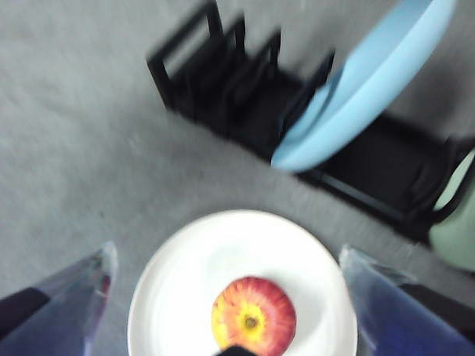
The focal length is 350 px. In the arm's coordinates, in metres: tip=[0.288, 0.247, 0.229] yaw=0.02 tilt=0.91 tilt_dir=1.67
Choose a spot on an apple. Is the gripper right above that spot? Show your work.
Apple: at (253, 317)
Where the gripper would land: (247, 327)
Offset right in the image ~ 0.005 m
Offset up in the image ~ 0.006 m
Image right, in the arm's axes = (cos(yaw), sin(yaw)) = (cos(0.02), sin(0.02)) = (1.000, 0.020)
Image up, in the arm's axes = (-sin(yaw), cos(yaw)) = (-0.020, 1.000)
Move = offset right * image right + offset up * image up = 0.005 * (1.000, 0.020) + 0.006 * (-0.020, 1.000) = (0.005, 0.006) m
Target = tip + move = (0.288, 0.247) + (0.005, 0.006) = (0.293, 0.253) m
Distance to move = sqrt(0.005**2 + 0.006**2) = 0.008 m
Lined up (within 0.02 m)? 0.008 < 0.02, so yes
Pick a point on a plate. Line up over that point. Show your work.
Plate: at (178, 306)
Where the gripper would land: (247, 327)
Offset right in the image ~ -0.067 m
Offset up in the image ~ 0.027 m
Image right, in the arm's axes = (cos(yaw), sin(yaw)) = (cos(0.02), sin(0.02)) = (1.000, 0.020)
Image up, in the arm's axes = (-sin(yaw), cos(yaw)) = (-0.020, 1.000)
Move = offset right * image right + offset up * image up = -0.067 * (1.000, 0.020) + 0.027 * (-0.020, 1.000) = (-0.068, 0.026) m
Target = tip + move = (0.288, 0.247) + (-0.068, 0.026) = (0.220, 0.273) m
Distance to move = sqrt((-0.068)**2 + 0.026**2) = 0.073 m
Lined up already (within 0.02 m)? 0.073 >= 0.02, so no
